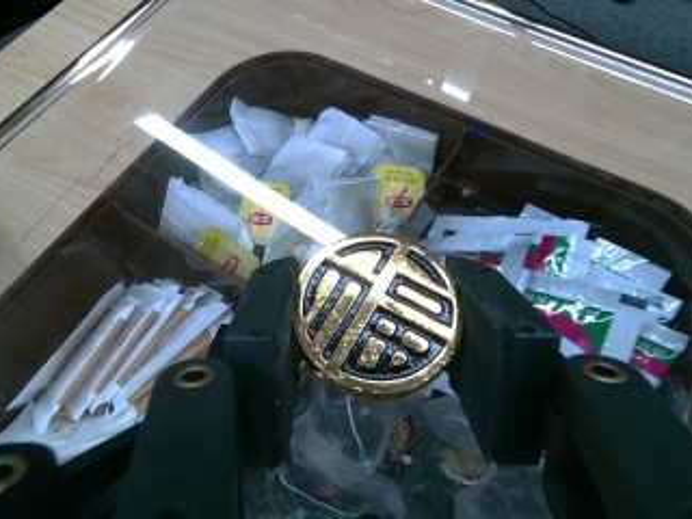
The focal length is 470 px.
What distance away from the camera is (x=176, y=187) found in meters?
0.232

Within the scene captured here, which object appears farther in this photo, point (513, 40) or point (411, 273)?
point (513, 40)

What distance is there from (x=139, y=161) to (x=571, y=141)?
254 millimetres

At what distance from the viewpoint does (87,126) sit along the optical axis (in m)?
0.321

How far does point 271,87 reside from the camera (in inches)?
10.43

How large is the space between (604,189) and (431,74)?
0.161 meters

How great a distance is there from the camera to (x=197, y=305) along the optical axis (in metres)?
0.217

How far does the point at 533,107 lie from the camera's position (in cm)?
31.1

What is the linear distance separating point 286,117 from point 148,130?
10.8cm

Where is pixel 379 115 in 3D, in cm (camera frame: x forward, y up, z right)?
(25.3, 7.7, 1.8)

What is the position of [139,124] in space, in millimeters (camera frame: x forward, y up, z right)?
(319, 93, -142)

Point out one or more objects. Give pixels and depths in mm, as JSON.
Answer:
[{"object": "knob", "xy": [377, 318], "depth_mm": 88}, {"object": "lid", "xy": [94, 176], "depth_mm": 300}]

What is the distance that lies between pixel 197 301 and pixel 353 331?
150 mm

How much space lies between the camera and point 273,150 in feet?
0.822

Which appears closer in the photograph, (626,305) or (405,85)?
(626,305)

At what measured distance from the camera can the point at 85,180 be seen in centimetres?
29.9

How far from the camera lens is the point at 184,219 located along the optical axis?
0.756 ft

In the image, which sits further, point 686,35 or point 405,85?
point 686,35
